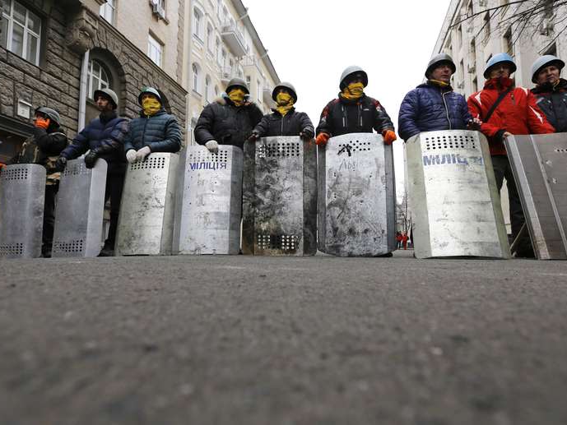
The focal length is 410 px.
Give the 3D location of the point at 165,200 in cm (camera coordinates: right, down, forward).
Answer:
(-128, -12, 438)

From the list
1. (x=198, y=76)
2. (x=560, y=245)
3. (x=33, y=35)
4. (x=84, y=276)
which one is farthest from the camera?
(x=198, y=76)

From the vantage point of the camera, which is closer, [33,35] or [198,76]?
[33,35]

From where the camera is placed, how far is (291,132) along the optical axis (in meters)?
4.70

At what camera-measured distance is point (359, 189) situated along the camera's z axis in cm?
394

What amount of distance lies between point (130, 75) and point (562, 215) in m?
10.8

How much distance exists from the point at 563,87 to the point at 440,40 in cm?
2688

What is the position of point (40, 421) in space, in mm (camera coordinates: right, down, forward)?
(-272, 234, 450)

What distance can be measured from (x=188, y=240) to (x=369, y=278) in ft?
9.54

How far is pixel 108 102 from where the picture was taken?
4780 millimetres

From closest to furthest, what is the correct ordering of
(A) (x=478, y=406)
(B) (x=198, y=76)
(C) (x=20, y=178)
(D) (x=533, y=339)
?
(A) (x=478, y=406), (D) (x=533, y=339), (C) (x=20, y=178), (B) (x=198, y=76)

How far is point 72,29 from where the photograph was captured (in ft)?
29.8

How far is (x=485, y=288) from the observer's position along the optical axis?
1.41 metres

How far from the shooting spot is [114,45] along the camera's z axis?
34.6 feet

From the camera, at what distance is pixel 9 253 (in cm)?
402

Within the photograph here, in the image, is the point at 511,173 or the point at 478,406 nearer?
the point at 478,406

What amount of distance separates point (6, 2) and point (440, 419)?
10294 mm

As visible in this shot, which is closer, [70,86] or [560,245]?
[560,245]

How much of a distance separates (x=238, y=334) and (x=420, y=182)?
3.15 meters

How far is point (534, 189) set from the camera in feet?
11.7

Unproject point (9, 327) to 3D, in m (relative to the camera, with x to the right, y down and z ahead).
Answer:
(-0.53, 0.22, 0.77)

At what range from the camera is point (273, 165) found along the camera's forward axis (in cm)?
439

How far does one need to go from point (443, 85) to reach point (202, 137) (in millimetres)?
2644
